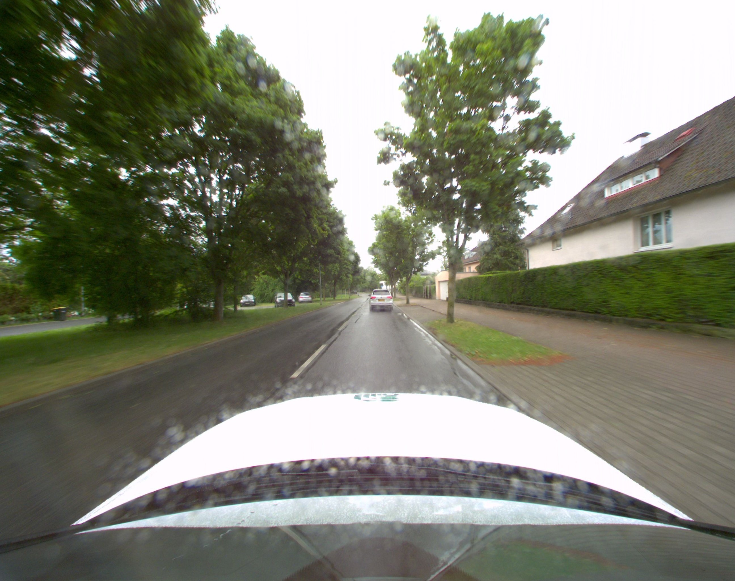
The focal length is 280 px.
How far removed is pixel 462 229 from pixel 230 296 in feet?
47.5

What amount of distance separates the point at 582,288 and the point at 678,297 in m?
3.17

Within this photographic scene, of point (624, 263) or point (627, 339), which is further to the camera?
point (624, 263)

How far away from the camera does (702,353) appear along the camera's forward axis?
4852mm

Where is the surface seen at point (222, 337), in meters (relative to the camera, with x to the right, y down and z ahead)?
(-4.77, 1.51, 8.73)

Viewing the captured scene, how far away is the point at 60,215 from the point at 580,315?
16.0 meters

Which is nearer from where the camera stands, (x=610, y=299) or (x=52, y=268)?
(x=610, y=299)

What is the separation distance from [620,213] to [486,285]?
7.63m

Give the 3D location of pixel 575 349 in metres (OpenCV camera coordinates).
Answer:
(4.31, 1.27, 5.84)

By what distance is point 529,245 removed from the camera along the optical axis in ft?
76.9

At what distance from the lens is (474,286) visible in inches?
825

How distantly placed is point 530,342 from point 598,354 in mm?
1521

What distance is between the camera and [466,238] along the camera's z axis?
423 inches

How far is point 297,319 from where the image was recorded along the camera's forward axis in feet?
50.3

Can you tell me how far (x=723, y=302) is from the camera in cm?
586

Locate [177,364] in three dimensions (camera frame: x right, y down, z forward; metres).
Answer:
(-4.23, 1.61, 5.96)

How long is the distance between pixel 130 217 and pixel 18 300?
22.2 m

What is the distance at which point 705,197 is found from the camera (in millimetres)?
10895

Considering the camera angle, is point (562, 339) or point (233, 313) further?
point (233, 313)

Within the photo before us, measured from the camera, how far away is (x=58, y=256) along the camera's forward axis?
12175 millimetres

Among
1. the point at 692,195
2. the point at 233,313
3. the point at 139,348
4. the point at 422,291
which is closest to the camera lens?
the point at 139,348

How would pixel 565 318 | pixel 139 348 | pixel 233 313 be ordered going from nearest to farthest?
1. pixel 139 348
2. pixel 565 318
3. pixel 233 313

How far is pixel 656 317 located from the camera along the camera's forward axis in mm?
7328
